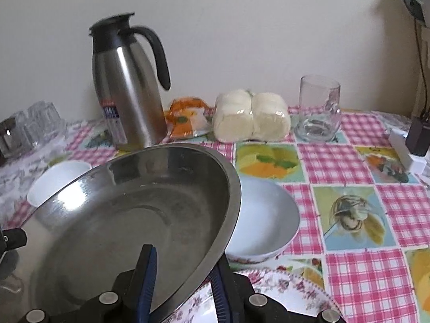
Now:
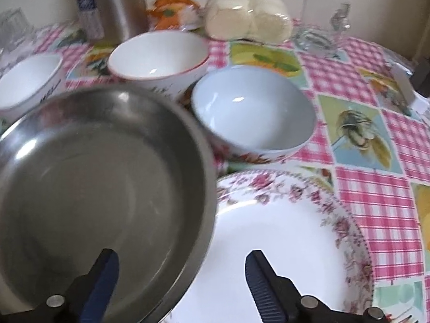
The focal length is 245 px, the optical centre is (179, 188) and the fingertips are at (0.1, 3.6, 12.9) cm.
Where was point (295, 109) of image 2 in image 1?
[284, 211]
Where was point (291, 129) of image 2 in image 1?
[281, 230]
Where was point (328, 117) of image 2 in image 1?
[321, 208]
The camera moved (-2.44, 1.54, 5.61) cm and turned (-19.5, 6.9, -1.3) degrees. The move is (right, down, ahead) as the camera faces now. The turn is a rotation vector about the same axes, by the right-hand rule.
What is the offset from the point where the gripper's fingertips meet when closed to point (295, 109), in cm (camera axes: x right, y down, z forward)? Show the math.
Match in image 1: (284, 211)
Lens distortion: too large to triangulate
Depth: about 21.3 cm
Right of the camera: about 11.4 cm
Down from the camera: about -7.7 cm
Offset = (right, down, depth) - fingertips = (11.4, -7.7, 21.3) - (0.1, 3.6, 12.9) = (11.3, -11.3, 8.4) cm
Between the fingers? no
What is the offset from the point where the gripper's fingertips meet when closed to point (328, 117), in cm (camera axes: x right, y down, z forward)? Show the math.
Match in image 1: (321, 208)
Lens distortion: too large to triangulate
Depth: about 25.6 cm
Right of the camera: about 18.6 cm
Down from the camera: about -8.8 cm
Offset = (right, down, depth) - fingertips = (18.6, -8.8, 25.6) - (0.1, 3.6, 12.9) = (18.5, -12.4, 12.7) cm
Between the fingers? no
